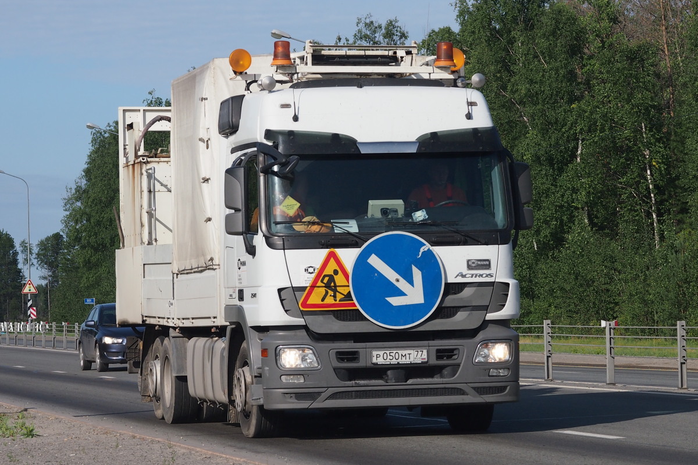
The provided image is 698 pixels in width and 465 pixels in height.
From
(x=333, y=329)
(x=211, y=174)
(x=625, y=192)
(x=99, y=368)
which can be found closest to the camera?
(x=333, y=329)

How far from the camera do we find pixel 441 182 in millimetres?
10047

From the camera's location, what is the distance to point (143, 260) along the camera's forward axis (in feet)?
48.0

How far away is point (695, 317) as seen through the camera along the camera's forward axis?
37.3 m

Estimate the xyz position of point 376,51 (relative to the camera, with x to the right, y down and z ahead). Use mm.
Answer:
(289, -1892, 11617)

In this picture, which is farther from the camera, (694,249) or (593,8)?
(593,8)

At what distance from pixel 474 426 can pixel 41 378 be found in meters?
16.2

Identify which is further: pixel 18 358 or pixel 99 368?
pixel 18 358

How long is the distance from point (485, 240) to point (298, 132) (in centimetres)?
195

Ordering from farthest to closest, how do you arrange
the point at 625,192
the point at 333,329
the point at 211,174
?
the point at 625,192 → the point at 211,174 → the point at 333,329

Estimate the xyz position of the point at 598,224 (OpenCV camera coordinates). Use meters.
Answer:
(11.29, -0.36, 50.38)

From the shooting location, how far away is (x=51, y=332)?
78.0 m

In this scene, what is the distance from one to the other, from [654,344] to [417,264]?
2151 cm

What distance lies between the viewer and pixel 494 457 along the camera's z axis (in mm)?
9297

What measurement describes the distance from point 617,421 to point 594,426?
663 mm

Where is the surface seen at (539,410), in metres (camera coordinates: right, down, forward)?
(2.41, 2.25, 14.10)

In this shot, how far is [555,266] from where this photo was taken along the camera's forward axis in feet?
150

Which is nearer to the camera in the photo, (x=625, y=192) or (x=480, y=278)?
(x=480, y=278)

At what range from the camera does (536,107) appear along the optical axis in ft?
161

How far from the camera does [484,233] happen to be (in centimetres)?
1001

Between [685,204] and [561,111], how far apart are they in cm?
665

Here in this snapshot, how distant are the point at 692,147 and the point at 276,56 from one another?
34.1m

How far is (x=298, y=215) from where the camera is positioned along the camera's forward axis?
9.83 m
